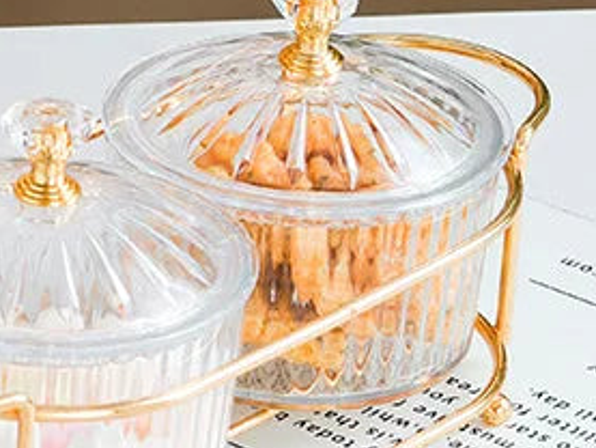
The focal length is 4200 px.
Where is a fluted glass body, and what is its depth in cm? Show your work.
Position in the image: (330, 186)
Edge pixels: (239, 39), (442, 371)
Size in the image = √((442 − 239)² + (371 − 39)²) = 389 px
Actual size ≈ 10.5 cm
Depth = focal length × actual size ÷ size in the image = 4200 × 10.5 ÷ 389 = 113.4 cm
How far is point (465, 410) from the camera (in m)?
1.155
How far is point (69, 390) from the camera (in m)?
1.046
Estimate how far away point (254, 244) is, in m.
1.114
